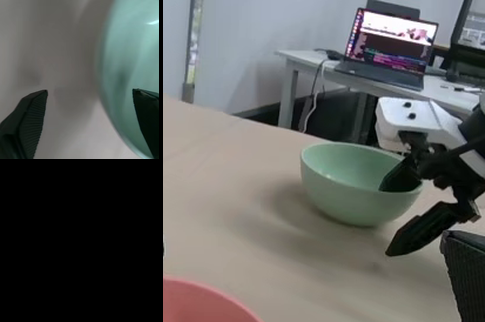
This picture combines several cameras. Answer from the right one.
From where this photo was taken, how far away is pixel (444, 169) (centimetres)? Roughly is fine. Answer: It's 40 cm away.
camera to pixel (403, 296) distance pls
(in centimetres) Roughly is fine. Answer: Estimated at 40 cm.
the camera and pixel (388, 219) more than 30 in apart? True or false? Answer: false
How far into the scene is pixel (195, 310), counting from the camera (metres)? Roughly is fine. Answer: 0.26 m.
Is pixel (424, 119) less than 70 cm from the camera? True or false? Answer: true
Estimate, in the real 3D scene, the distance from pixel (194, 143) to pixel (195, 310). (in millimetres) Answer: Roughly 430 mm.
